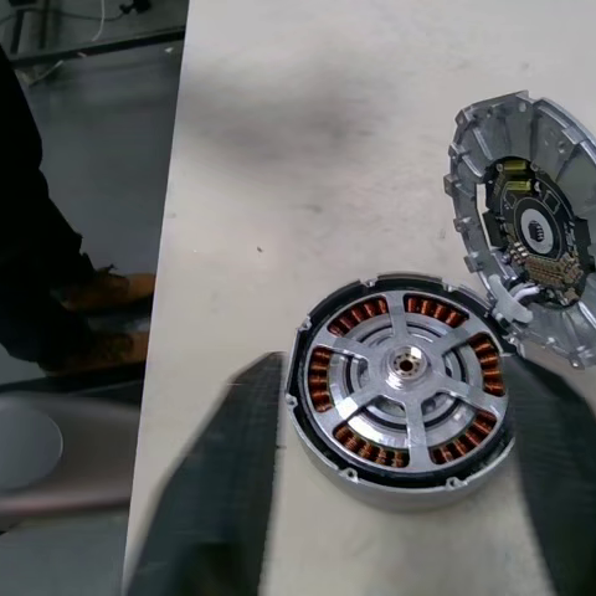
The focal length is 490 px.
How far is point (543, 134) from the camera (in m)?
0.126
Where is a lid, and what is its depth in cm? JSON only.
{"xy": [558, 255], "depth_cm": 14.7}
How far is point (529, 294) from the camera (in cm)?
16.9
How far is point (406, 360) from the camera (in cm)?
18.0
